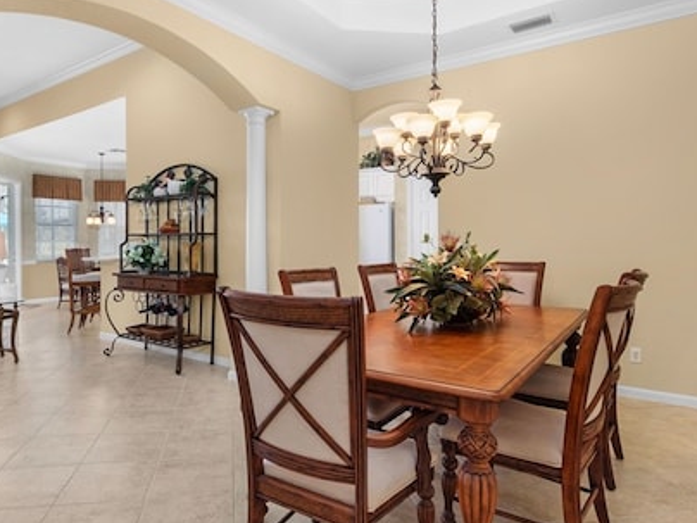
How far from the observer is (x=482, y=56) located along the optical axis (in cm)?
421

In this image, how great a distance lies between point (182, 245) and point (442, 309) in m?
3.34

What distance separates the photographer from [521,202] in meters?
4.14

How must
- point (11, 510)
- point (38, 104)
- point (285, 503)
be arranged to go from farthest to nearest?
point (38, 104)
point (11, 510)
point (285, 503)

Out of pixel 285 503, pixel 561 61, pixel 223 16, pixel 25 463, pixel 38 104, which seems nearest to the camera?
pixel 285 503

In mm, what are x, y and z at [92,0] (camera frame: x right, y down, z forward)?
(-1456, -1480, 2491)

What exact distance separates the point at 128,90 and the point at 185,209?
1533 mm

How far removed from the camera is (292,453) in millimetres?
1432

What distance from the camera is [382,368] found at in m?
1.58

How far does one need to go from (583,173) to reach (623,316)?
7.52 ft

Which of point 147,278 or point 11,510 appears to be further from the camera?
point 147,278

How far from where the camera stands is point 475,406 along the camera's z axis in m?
1.43

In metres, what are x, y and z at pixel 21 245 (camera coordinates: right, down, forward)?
(-5.93, -0.28, 7.92)

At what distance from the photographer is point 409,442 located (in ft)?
5.46

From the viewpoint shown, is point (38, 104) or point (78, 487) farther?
point (38, 104)

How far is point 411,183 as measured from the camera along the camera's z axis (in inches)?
273

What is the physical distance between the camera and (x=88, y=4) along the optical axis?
8.22 feet

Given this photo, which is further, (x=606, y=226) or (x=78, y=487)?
(x=606, y=226)

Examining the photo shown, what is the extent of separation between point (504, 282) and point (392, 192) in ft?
15.7

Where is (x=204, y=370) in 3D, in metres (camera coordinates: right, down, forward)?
(-1.33, 0.99, 4.23)

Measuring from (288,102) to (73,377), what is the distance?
3.03m

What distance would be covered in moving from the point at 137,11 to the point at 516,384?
2896mm

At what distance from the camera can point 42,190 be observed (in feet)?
26.8
